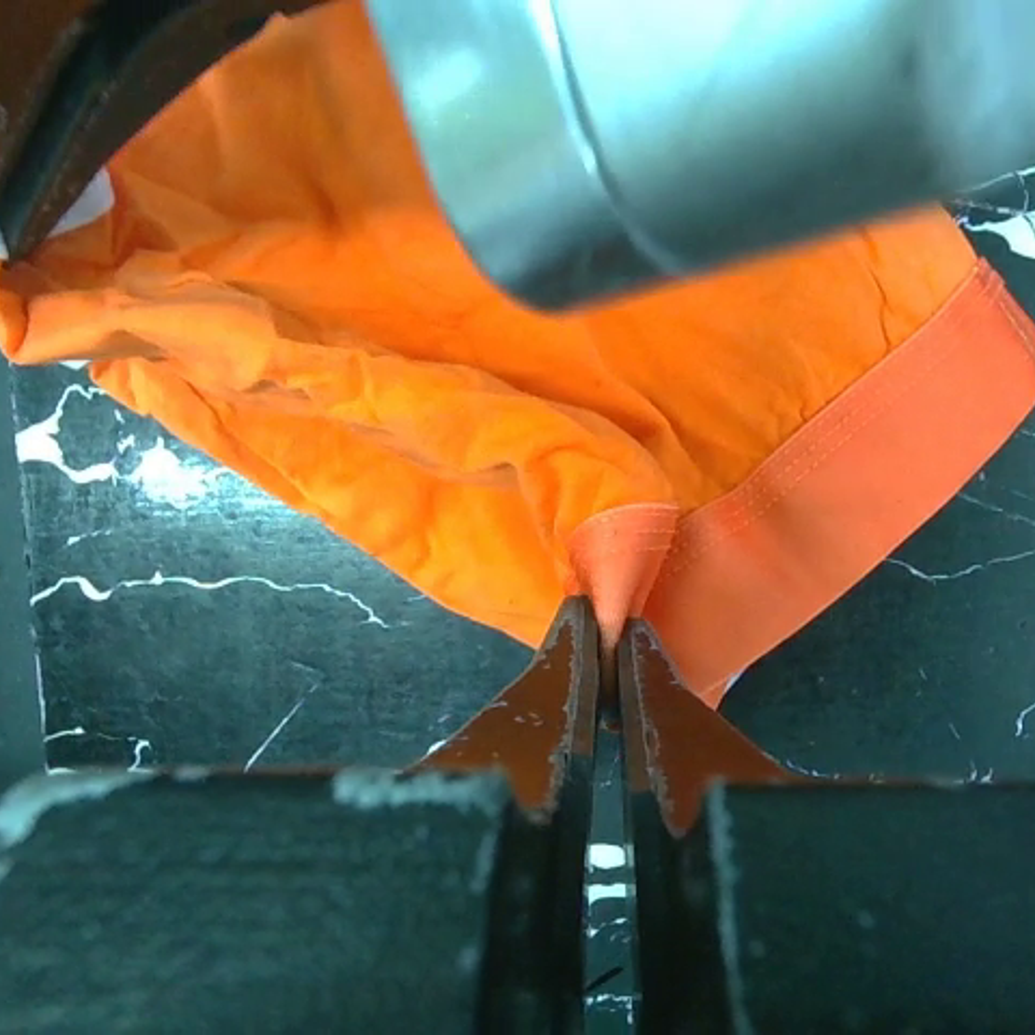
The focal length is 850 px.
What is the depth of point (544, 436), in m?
0.151
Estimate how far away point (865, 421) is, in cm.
19.7
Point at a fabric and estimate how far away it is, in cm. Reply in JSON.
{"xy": [462, 412], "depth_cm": 15.1}
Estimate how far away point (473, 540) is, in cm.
19.7
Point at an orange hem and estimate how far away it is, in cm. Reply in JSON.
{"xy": [848, 462], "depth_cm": 19.7}
